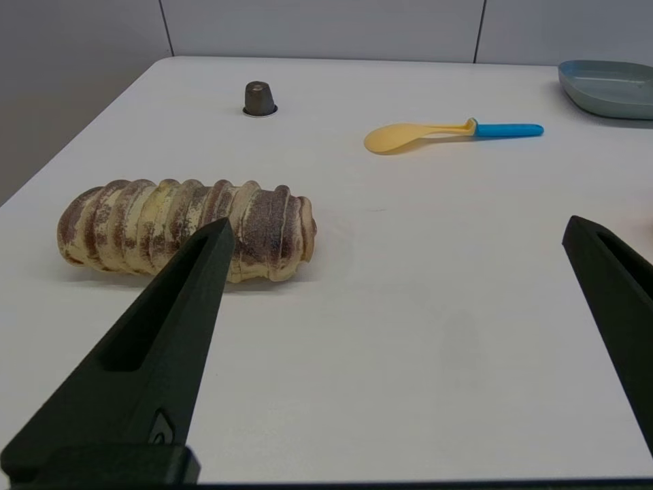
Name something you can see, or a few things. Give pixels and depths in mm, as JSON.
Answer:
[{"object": "spoon", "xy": [450, 131], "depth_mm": 397}]

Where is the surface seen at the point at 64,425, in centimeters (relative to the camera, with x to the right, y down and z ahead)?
(-3.7, 2.6, 6.6)

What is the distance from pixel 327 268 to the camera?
278 mm

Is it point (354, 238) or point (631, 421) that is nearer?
point (631, 421)

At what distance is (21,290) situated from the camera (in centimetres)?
27.6

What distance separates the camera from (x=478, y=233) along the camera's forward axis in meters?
0.298

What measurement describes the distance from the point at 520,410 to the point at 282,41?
52.9 cm

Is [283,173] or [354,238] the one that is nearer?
[354,238]

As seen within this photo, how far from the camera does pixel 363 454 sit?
7.39 inches

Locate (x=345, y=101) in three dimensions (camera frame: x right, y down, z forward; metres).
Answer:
(0.022, -0.156, 0.478)

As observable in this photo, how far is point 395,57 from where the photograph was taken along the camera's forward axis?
1.881 feet

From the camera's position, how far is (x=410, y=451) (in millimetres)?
187

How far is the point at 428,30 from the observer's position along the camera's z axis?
548mm

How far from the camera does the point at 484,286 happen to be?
0.851 ft

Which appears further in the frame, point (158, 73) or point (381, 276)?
point (158, 73)

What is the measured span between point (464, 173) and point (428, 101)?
0.152 metres

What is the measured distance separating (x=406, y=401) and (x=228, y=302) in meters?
0.116

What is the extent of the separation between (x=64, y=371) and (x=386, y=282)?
17.5 centimetres
